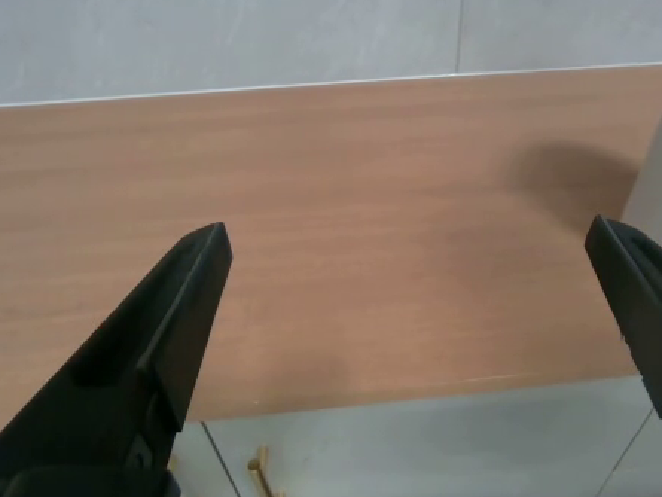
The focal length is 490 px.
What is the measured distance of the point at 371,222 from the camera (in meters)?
0.51

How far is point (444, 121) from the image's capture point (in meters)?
0.69

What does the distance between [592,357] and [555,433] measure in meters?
0.11

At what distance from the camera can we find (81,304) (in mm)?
446

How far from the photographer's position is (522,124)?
2.200 feet

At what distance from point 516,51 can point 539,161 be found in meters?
0.30

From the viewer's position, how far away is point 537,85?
2.518 ft

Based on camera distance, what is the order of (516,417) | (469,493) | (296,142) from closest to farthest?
(516,417), (469,493), (296,142)

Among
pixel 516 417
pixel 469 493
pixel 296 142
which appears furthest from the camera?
pixel 296 142

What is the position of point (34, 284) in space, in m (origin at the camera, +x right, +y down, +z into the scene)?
(-0.272, 0.034, 0.472)

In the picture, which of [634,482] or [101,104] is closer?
[634,482]

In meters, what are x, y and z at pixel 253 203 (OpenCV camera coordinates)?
(-0.084, -0.050, 0.551)

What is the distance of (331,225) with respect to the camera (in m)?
0.51

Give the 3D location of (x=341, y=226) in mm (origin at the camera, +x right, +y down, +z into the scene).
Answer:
(13, -22, 508)

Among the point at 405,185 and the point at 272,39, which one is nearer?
the point at 405,185

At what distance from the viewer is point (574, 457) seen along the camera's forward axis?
0.47m

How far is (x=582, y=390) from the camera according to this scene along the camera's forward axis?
35.5cm

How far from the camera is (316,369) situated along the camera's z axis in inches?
14.59

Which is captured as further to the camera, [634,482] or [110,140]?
[110,140]

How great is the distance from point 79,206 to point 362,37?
1.573 feet

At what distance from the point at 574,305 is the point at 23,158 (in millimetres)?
687

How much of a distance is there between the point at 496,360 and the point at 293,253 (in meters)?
0.22

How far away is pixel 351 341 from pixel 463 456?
0.16 m
